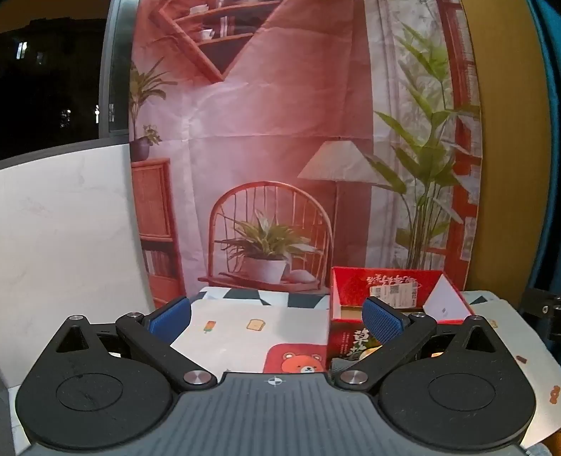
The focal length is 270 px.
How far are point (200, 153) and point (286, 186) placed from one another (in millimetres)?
305

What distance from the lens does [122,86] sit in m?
1.083

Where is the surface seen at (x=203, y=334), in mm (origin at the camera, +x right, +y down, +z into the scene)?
(-181, 250, 569)

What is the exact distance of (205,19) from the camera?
68.8 cm

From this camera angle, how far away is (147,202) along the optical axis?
0.910 m

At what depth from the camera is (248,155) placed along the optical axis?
2.616 ft

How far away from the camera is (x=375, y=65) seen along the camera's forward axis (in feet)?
2.155

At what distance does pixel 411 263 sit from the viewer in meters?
0.805

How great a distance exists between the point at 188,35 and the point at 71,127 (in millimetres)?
773

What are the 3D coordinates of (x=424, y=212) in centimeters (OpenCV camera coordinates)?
(45.5, -5.3, 75.4)

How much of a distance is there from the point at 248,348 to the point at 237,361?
1.82 inches

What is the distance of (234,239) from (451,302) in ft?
2.220

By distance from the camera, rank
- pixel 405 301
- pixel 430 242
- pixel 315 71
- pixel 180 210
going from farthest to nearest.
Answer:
pixel 180 210 > pixel 430 242 > pixel 315 71 > pixel 405 301

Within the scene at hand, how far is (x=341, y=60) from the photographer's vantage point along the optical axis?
67.0cm

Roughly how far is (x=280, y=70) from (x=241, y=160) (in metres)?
0.311

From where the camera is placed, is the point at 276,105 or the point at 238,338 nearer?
the point at 238,338

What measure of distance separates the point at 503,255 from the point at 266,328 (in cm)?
82.2

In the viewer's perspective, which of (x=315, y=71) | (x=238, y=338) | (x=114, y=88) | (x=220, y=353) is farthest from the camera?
(x=114, y=88)

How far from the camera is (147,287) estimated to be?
117.1cm

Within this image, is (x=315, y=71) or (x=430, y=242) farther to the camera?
(x=430, y=242)

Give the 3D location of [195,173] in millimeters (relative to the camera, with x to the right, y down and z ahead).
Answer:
(-283, -183, 844)

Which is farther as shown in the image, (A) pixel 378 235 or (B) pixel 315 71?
(A) pixel 378 235

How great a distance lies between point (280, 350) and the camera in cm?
52.7
